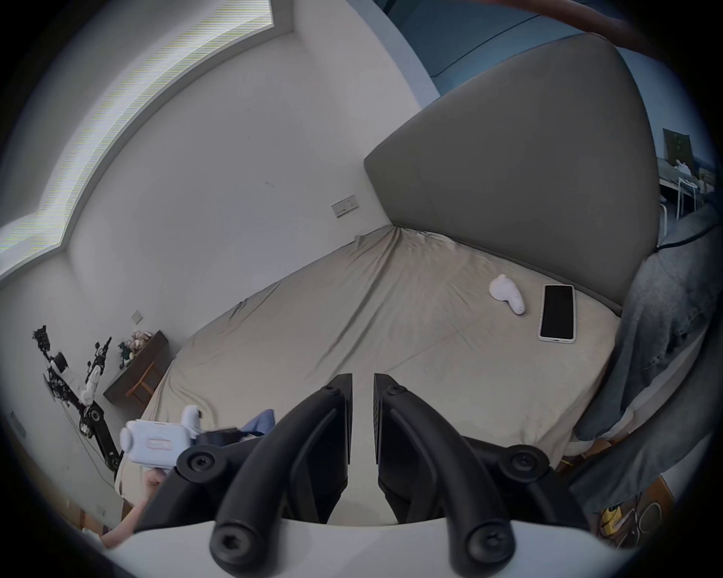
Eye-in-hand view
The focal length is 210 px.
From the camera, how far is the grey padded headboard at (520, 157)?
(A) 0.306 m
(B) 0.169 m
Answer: (A)
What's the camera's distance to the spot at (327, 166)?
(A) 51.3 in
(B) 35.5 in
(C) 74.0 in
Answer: (A)
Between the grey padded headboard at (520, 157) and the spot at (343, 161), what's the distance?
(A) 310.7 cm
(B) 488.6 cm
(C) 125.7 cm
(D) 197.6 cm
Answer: (C)
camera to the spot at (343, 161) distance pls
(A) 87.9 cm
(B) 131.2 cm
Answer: (B)
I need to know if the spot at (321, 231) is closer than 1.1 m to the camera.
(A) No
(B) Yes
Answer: (A)
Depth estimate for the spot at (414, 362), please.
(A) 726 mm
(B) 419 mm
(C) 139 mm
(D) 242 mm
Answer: (B)
